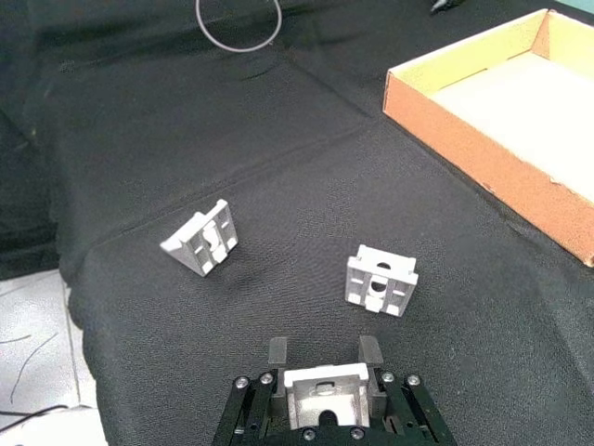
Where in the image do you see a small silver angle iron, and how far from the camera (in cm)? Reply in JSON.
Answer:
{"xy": [324, 385], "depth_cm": 14.4}

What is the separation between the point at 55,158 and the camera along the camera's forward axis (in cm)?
32.6

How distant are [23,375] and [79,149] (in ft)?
3.140

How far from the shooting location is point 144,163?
30.4 cm

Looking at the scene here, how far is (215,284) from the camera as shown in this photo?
9.04 inches

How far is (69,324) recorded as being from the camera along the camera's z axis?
3.419ft

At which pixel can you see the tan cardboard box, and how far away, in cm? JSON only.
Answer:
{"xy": [483, 158], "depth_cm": 25.6}

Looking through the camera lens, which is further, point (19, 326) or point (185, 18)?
point (19, 326)

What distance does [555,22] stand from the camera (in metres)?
0.355

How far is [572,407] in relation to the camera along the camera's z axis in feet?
0.582

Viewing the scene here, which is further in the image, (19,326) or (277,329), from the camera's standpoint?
(19,326)

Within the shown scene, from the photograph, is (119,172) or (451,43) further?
(451,43)

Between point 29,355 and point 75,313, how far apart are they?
3.309 ft

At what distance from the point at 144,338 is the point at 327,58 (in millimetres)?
331

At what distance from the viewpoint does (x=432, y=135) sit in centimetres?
29.0

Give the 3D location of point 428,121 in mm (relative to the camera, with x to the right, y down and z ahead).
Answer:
(104, -81, 286)

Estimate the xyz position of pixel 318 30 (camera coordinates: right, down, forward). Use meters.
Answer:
(0.027, -0.234, 0.438)

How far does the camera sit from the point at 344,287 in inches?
8.78

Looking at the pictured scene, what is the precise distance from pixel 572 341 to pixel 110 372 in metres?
0.255
